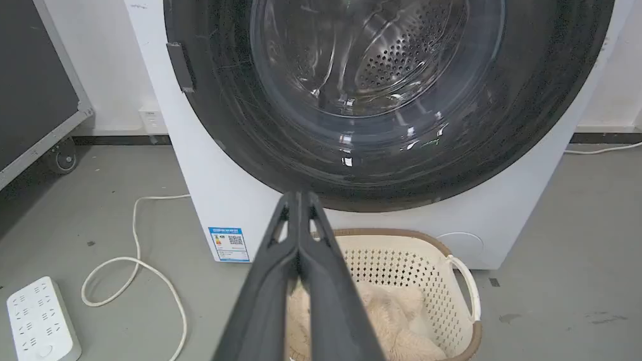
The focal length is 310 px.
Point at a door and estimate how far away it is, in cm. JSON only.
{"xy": [221, 128], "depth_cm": 43.6}
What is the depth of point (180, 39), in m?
0.37
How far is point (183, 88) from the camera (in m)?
0.40
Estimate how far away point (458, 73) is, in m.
0.42
